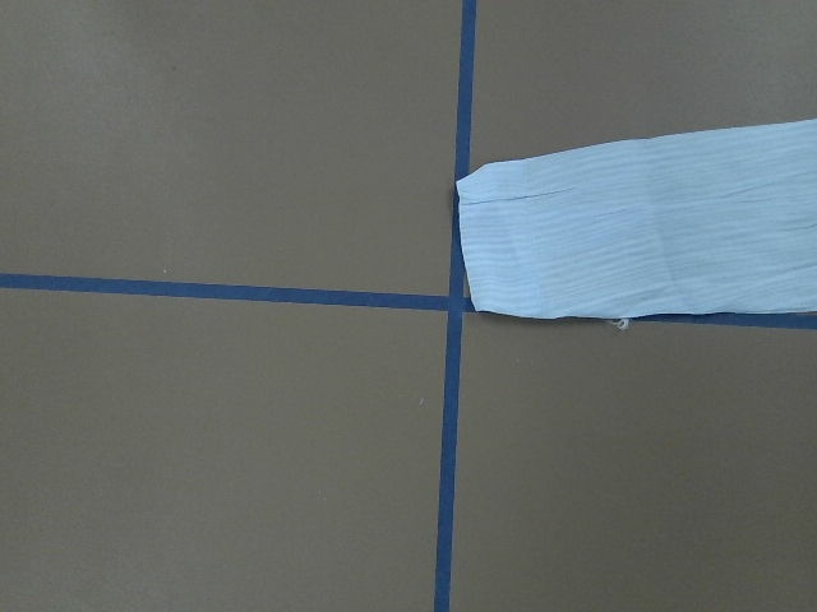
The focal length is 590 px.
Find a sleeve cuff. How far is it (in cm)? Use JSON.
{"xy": [638, 223], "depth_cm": 40.4}
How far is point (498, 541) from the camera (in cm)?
38.9
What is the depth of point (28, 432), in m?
0.40
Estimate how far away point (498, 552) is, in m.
0.39
